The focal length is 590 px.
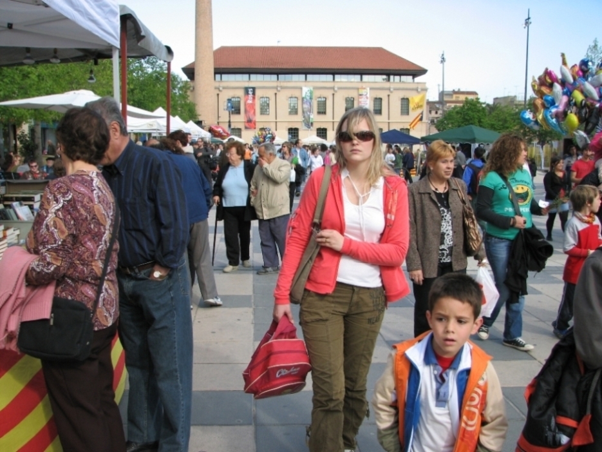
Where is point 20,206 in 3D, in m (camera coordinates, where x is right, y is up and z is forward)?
(-2.74, 0.20, 5.82)

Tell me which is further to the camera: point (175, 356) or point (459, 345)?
point (175, 356)

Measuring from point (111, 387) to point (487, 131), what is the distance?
17.1 meters

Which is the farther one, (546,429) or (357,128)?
(357,128)

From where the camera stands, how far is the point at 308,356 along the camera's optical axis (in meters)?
2.94

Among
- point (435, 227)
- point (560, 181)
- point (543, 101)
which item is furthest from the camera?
point (543, 101)

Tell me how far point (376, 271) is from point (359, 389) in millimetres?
663

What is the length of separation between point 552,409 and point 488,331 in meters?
3.51

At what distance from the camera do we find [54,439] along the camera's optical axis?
3.06 metres

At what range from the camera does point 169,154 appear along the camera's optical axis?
355 cm

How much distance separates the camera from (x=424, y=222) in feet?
13.9

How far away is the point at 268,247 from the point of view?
848 cm

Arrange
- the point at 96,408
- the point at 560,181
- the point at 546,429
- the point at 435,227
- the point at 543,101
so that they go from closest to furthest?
1. the point at 546,429
2. the point at 96,408
3. the point at 435,227
4. the point at 560,181
5. the point at 543,101

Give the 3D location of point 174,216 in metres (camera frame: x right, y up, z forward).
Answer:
(-0.66, 0.05, 3.07)

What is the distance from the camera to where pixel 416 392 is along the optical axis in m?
2.39

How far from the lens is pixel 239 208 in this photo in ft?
27.7

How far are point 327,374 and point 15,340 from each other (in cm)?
142

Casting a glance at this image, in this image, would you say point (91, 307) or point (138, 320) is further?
point (138, 320)

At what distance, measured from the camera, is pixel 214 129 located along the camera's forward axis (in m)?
42.0

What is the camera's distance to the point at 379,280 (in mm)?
3031

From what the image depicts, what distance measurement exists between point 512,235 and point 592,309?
2.99m

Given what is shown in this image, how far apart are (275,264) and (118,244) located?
18.3 feet

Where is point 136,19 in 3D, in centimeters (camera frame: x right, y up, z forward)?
(-163, 204, 588)
